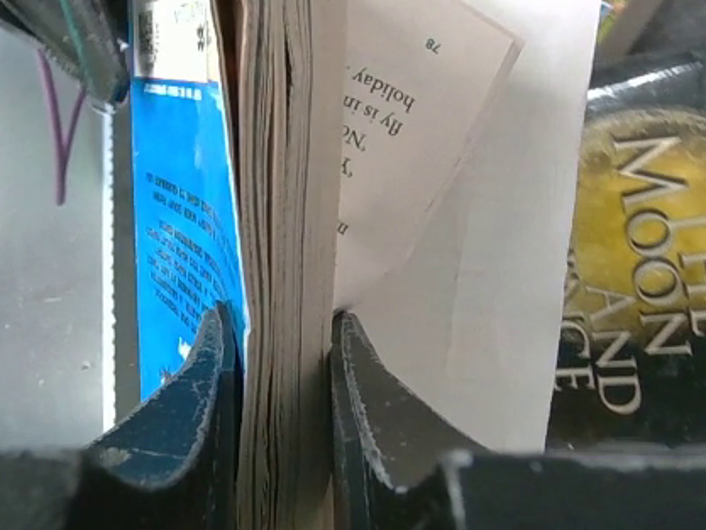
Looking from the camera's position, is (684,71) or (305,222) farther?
(684,71)

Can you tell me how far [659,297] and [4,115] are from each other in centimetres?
58.5

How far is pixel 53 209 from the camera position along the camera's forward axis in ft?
1.705

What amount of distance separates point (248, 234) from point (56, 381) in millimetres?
422

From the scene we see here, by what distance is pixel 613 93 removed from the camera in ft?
0.867

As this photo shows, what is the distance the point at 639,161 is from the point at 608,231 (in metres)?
0.028

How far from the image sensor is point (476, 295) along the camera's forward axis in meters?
0.174

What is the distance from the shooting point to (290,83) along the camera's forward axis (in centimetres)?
10.3

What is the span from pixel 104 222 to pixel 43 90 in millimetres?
182

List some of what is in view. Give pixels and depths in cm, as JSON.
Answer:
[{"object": "black-and-gold paperback", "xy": [676, 273], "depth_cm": 25.1}]

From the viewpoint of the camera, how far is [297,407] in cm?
11.9

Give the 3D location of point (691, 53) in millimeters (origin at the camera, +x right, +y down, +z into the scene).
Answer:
(125, -79, 252)

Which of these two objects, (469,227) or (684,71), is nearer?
(469,227)

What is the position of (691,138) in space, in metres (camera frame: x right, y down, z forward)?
(0.124, -0.047, 0.250)

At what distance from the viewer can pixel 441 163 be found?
159 millimetres

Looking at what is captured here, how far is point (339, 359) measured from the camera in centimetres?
11.6

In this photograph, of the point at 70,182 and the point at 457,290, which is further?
the point at 70,182

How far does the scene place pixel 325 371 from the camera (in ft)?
0.400
